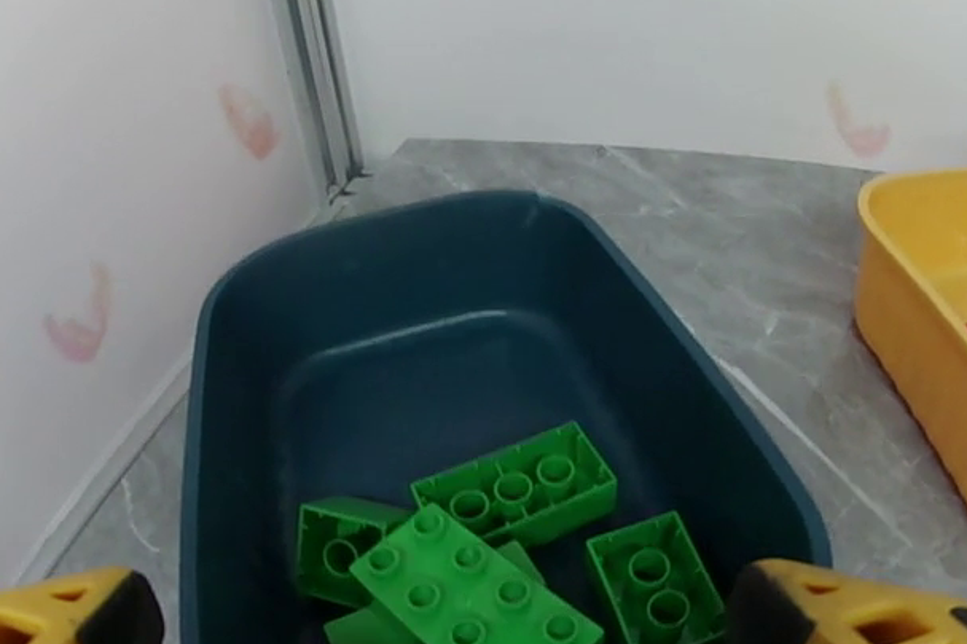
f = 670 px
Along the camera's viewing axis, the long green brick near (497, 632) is 144mm out.
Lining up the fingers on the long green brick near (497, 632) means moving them 10mm to the right and 57mm down.
